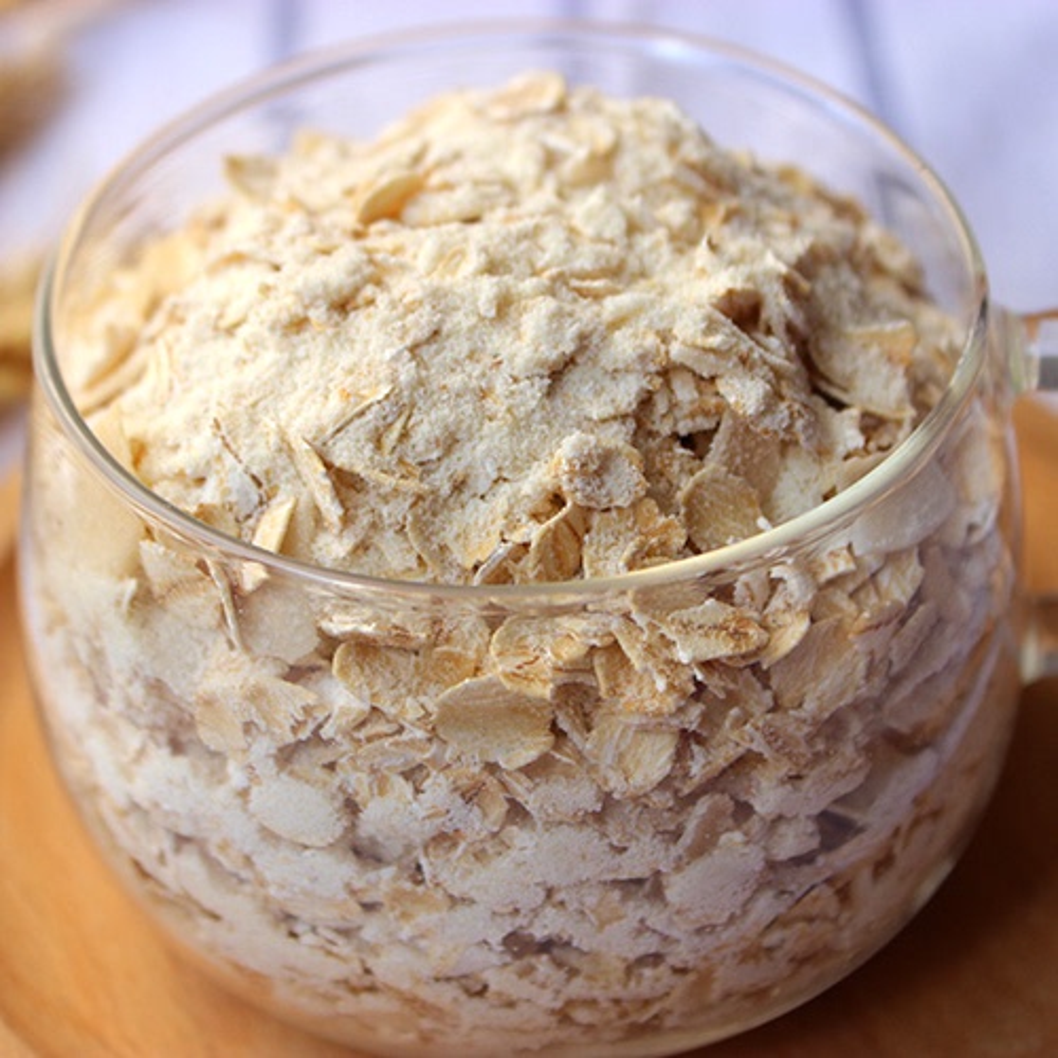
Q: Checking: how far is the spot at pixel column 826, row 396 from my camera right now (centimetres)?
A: approximately 22.9 centimetres
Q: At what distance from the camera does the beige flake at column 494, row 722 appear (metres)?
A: approximately 0.203 metres
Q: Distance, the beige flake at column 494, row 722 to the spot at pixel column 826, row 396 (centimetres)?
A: approximately 5.0 centimetres
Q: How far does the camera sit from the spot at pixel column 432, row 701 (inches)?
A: approximately 8.0 inches
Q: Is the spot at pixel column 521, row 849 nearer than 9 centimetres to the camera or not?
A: nope
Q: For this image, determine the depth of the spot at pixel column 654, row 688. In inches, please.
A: approximately 7.9 inches
